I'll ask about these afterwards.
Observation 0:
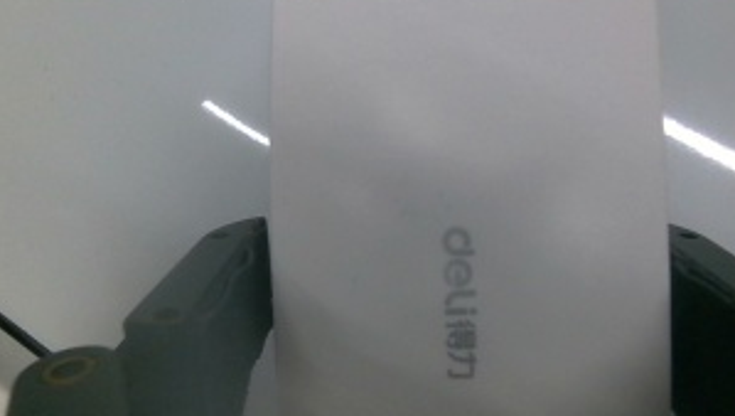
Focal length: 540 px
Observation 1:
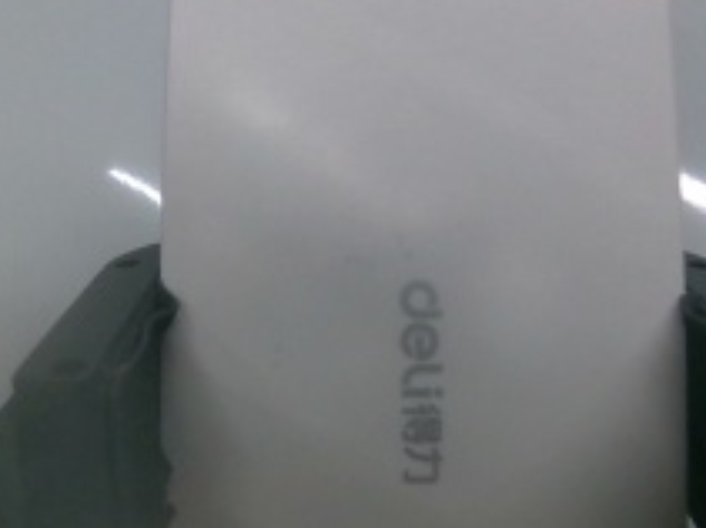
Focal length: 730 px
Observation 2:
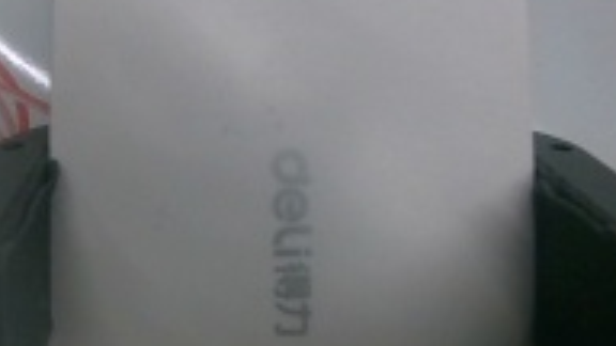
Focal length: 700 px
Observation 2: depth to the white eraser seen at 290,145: 84 millimetres.
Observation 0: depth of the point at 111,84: 130 millimetres.
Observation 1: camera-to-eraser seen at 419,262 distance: 82 millimetres.
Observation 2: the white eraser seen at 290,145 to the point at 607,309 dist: 38 millimetres.
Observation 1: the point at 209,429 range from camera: 83 millimetres.
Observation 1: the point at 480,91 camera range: 83 millimetres.
